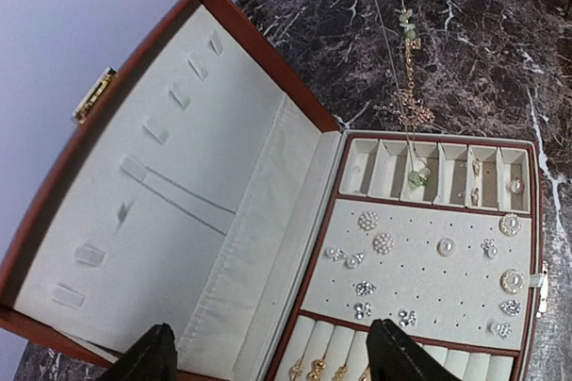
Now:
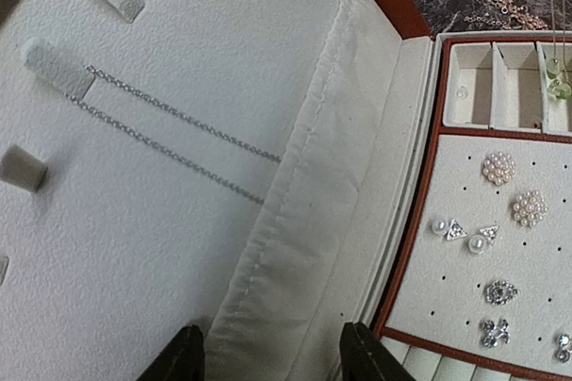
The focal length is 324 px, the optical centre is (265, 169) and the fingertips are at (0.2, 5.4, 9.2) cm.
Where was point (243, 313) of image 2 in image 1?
[215, 294]
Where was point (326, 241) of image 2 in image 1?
[264, 259]
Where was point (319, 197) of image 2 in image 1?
[258, 233]
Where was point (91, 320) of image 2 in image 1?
[140, 288]
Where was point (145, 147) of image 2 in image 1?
[170, 205]
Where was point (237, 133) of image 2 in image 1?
[214, 199]
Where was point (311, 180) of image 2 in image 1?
[253, 224]
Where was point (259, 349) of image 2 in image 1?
[225, 318]
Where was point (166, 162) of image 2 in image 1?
[178, 212]
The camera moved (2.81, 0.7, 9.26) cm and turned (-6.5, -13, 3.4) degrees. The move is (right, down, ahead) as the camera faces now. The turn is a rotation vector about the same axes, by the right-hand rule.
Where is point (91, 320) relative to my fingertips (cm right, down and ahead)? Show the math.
Match in image 1: (140, 288)
Lens distortion: too large to triangulate
Depth ≈ 8.5 cm
Right of the camera ≈ -5.5 cm
Down from the camera ≈ 4.8 cm
From the fingertips = (right, down, depth) − fingertips = (-5.5, 4.8, 8.5) − (0.2, 5.4, 9.2) = (-5.7, -0.6, -0.7) cm
If I closed now, would that point be between the fingertips? no
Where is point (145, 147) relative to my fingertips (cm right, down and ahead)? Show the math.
Match in image 1: (170, 205)
Lens distortion: small
With the camera's turn undone = (170, 205) rotated by (6.5, 13, -3.4) degrees = (248, 170)
Parallax in x = 248 − 145 = 103 px
Pixels from centre = 248 − 265 = -17 px
Depth = (focal length × move right − pixels from centre × move ahead) ÷ parallax = (324 × 2.81 − (-17) × 9.26) ÷ 103 = (910.44 − (-157.42)) ÷ 103 = 1067.86 ÷ 103 = 10.4 cm
Right of the camera = (x − centre x) × depth ÷ focal length = (145 − 265) × 10.4 ÷ 324 = -3.9 cm
Down from the camera = (y − centre y) × depth ÷ focal length = (147 − 169) × 10.4 ÷ 324 = -0.7 cm
From the fingertips = (right, down, depth) − fingertips = (-3.9, -0.7, 10.4) − (0.2, 5.4, 9.2) = (-4.1, -6.1, 1.2) cm
If I closed now, would that point be between the fingertips? no
